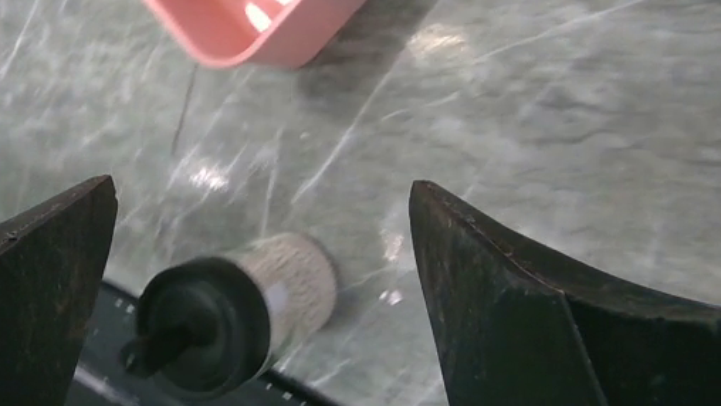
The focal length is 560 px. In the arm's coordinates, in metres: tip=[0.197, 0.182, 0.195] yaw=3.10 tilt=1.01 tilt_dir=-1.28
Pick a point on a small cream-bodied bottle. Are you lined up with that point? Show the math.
Small cream-bodied bottle: at (233, 314)
Spot straight below the gripper: (428, 171)
Error right in the picture ≈ -0.058 m
Error up in the picture ≈ -0.059 m
Picture right, in the arm's axes = (cos(yaw), sin(yaw)) = (cos(3.10), sin(3.10)) = (-0.999, 0.042)
Picture up, in the arm's axes = (-sin(yaw), cos(yaw)) = (-0.042, -0.999)
Move = error right · picture right + error up · picture up = -0.058 · (-0.999, 0.042) + (-0.059) · (-0.042, -0.999) = (0.060, 0.057) m
Goal = tip + move = (0.197, 0.182) + (0.060, 0.057) = (0.257, 0.239) m
Distance to move = √(0.060² + 0.057²) = 0.083 m
Lined up (within 0.02 m)? 0.083 ≥ 0.02, so no
